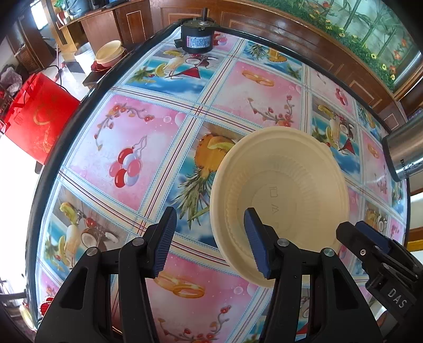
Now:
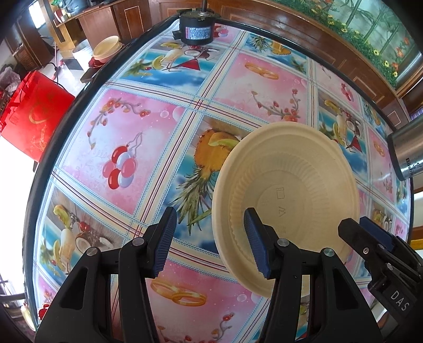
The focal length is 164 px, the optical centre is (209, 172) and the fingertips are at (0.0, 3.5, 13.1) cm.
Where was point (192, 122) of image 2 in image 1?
[192, 127]
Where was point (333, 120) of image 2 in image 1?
[326, 124]
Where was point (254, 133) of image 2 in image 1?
[248, 137]
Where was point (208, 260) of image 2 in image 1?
[207, 253]
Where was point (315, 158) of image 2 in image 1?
[307, 160]
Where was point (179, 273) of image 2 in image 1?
[179, 265]
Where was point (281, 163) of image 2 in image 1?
[274, 164]
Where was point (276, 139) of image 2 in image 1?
[269, 142]
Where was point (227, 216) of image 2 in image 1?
[224, 212]
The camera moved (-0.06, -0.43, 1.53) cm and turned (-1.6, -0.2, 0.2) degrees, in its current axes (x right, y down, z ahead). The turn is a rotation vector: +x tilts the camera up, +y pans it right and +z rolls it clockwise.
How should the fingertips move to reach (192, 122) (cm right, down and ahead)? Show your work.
In image 1: (192, 127)
Lens distortion: small
Corrected for the turn = (192, 127) rotated by (1.6, 0.2, -0.2) degrees = (192, 122)
Disparity in x = 192 - 192 = 0 px, too small to triangulate
Depth by eye ≈ 16.4 cm
Right of the camera ≈ -1.8 cm
Down from the camera ≈ -5.2 cm
Offset = (right, down, depth) - fingertips = (-1.8, -5.2, 16.4) - (0.0, 3.5, 13.1) = (-1.8, -8.7, 3.3) cm
Between the fingers? no
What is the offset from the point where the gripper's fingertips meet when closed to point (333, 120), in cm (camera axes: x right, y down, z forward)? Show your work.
In image 1: (326, 124)
Lens distortion: too large to triangulate
Depth by eye ≈ 18.7 cm
Right of the camera ≈ 19.0 cm
Down from the camera ≈ -8.0 cm
Offset = (right, down, depth) - fingertips = (19.0, -8.0, 18.7) - (0.0, 3.5, 13.1) = (19.0, -11.5, 5.6) cm
Between the fingers? no
